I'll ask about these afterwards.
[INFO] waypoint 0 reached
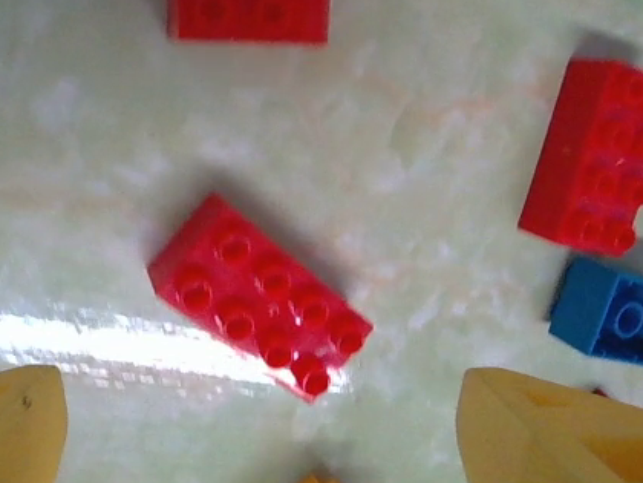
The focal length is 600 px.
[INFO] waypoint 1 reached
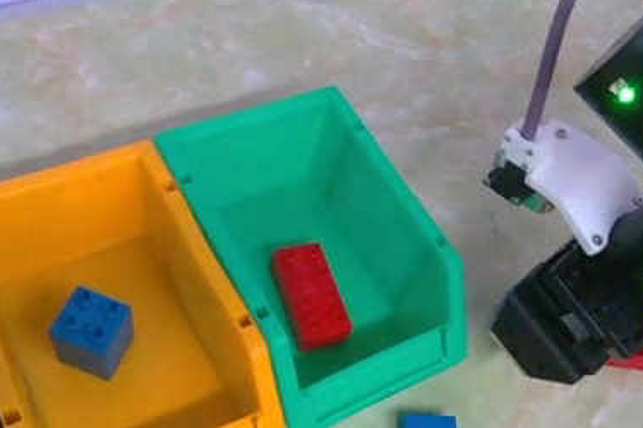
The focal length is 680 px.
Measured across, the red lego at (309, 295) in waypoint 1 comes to 3.3 cm.
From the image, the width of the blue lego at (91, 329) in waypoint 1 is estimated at 4.4 cm.
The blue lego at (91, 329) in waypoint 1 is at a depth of 35.4 cm.
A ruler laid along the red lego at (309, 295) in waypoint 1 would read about 6.8 cm.
